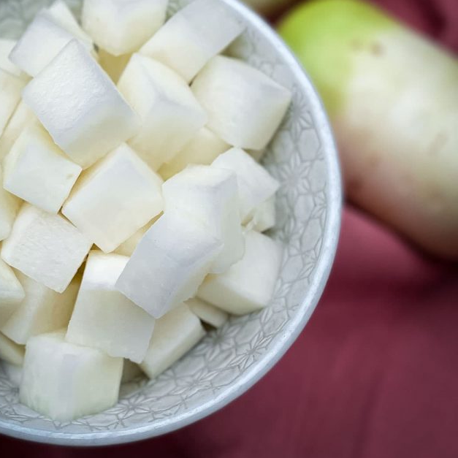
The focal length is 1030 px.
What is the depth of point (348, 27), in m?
0.346
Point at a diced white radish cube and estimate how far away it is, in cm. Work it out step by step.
Pixel: (80, 105)
Endpoints: (51, 61), (109, 149)
Size in the image = sqrt((109 - 51)**2 + (149 - 61)**2) = 105 px
Real size ~ 2.6 cm
Distance from the camera = focal length * real size / size in the image = 1030 * 2.6 / 105 = 25.5 cm
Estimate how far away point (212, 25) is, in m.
0.272
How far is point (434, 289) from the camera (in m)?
0.351
